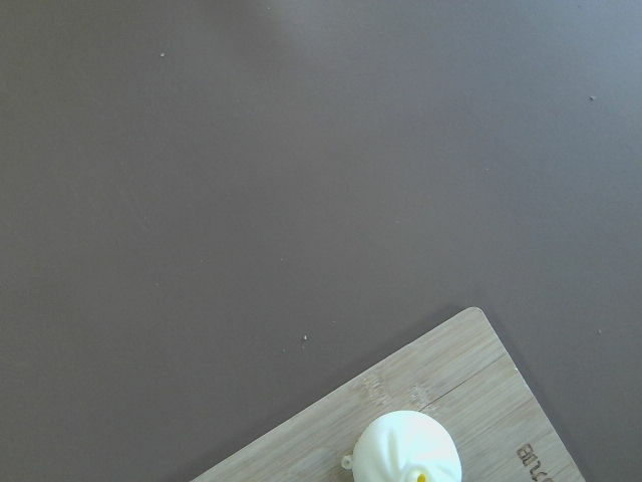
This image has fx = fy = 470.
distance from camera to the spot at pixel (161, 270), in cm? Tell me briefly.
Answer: The range from the camera to the spot at pixel (161, 270) is 29.3 cm.
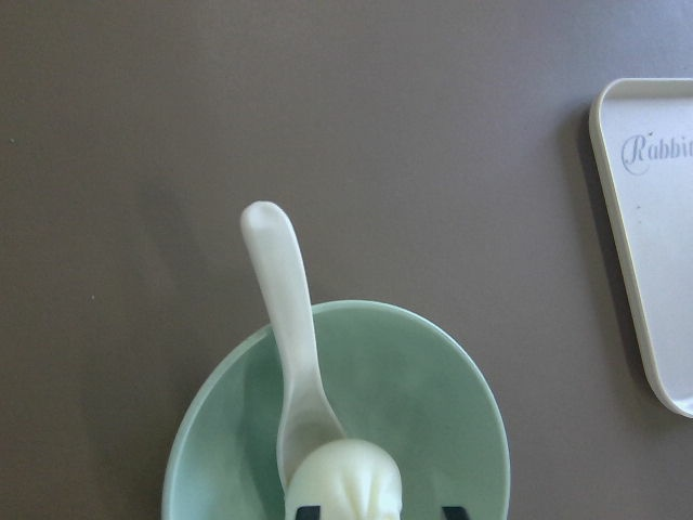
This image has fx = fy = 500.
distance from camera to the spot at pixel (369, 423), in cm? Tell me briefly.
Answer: The range from the camera to the spot at pixel (369, 423) is 23.6 cm.
